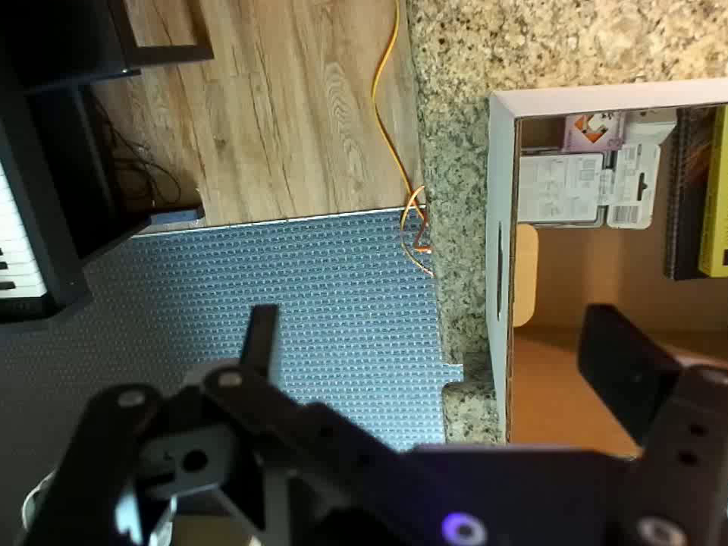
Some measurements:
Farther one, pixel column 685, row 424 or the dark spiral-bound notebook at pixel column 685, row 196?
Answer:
The dark spiral-bound notebook at pixel column 685, row 196.
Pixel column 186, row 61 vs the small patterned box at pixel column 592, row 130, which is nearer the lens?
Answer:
The small patterned box at pixel column 592, row 130.
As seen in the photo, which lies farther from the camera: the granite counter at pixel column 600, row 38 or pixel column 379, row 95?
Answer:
Pixel column 379, row 95.
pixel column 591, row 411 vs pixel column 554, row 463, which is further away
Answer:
Pixel column 591, row 411.
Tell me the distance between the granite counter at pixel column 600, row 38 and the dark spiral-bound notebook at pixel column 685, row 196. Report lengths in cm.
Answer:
About 20.7 centimetres.
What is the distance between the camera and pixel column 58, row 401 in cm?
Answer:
About 208.1 centimetres.
